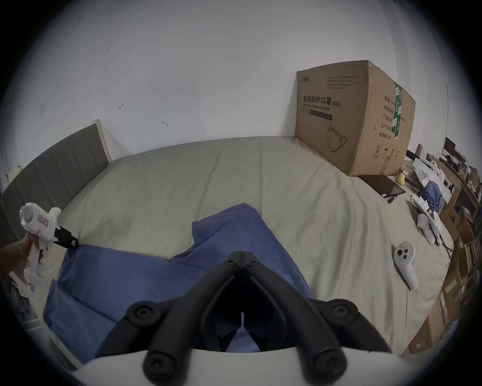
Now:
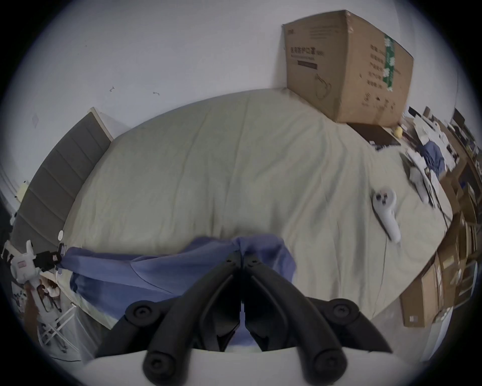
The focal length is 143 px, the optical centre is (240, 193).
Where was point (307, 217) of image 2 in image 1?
[344, 286]
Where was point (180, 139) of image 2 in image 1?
[188, 180]
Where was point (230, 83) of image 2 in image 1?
[241, 126]
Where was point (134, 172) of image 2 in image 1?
[129, 209]
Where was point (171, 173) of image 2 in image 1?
[177, 224]
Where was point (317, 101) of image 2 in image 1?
[330, 153]
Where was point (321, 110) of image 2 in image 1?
[333, 163]
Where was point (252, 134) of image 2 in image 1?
[274, 188]
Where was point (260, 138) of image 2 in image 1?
[283, 194]
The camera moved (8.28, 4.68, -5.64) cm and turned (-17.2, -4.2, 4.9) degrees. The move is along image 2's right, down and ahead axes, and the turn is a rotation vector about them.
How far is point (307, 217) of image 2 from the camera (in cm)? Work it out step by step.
Same point in image 1: (344, 286)
Lens distortion: too large to triangulate
Estimated depth ≈ 25.4 cm
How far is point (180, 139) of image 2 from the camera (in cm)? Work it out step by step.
Same point in image 1: (188, 180)
Lens distortion: too large to triangulate
Estimated depth ≈ 51.3 cm
